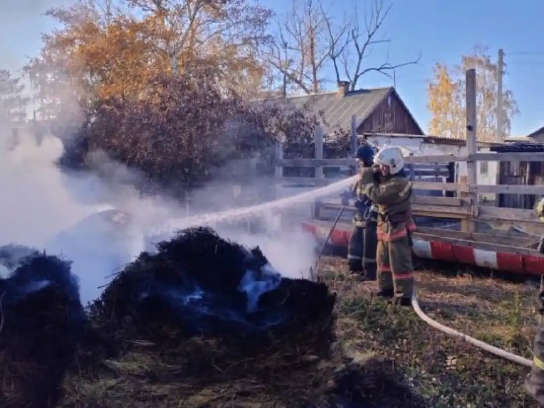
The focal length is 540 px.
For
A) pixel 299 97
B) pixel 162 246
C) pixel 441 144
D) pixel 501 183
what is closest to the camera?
pixel 162 246

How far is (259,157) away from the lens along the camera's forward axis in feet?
34.3

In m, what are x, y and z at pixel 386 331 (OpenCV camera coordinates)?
(1.05, 1.16, 4.93)

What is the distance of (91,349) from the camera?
3.73m

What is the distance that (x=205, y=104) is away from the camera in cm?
1002

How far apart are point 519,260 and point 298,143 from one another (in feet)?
21.0

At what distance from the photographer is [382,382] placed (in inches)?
146

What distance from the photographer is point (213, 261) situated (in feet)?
14.2

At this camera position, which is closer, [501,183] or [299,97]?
[501,183]

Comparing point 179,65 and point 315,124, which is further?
point 179,65

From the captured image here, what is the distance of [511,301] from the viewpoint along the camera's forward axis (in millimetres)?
5884

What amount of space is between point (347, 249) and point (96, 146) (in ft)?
21.9

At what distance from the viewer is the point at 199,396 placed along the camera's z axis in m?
3.26

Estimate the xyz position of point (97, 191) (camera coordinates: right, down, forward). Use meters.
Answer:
(-3.13, -0.23, 9.69)

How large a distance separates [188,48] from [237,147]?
1101 cm

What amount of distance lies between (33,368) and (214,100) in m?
7.33

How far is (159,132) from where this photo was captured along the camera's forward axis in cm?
1015

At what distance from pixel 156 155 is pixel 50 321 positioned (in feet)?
21.7

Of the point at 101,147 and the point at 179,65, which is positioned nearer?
the point at 101,147

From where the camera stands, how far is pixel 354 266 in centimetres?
717

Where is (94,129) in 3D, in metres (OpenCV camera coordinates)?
(-4.07, -1.71, 12.38)

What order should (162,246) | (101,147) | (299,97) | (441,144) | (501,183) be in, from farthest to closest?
(299,97) > (441,144) > (501,183) > (101,147) > (162,246)

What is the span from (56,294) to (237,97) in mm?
7568
